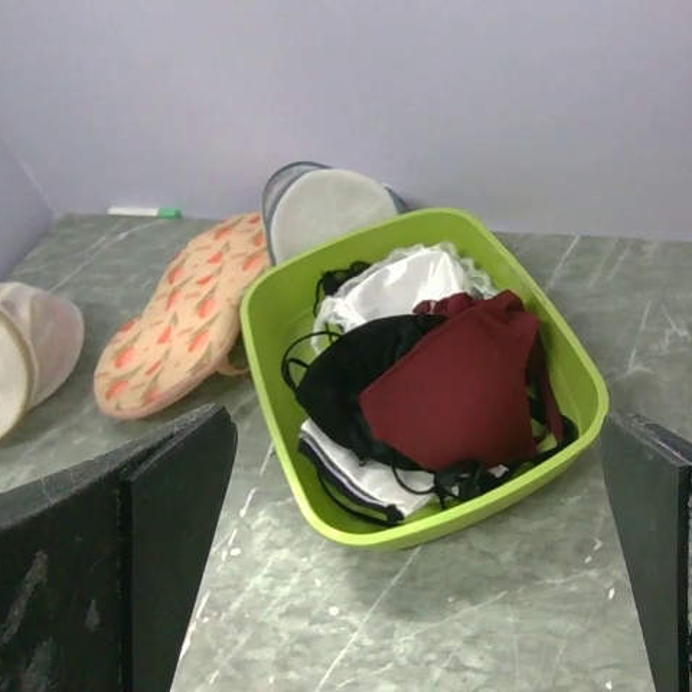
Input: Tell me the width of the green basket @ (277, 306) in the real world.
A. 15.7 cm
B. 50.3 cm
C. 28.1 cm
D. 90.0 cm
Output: C
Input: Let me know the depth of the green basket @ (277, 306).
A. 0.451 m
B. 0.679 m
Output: B
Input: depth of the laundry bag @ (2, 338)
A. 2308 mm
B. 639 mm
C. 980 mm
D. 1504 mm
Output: B
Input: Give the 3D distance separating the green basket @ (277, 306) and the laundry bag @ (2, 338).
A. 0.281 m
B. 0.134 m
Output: A
